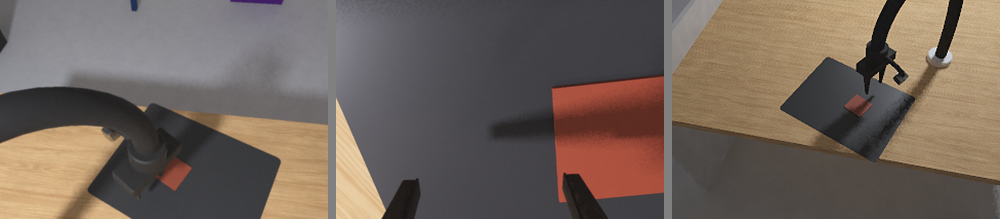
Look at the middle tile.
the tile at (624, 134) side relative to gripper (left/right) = Right.
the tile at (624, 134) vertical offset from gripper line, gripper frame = 0.4 centimeters up.
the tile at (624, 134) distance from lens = 16.5 centimeters.
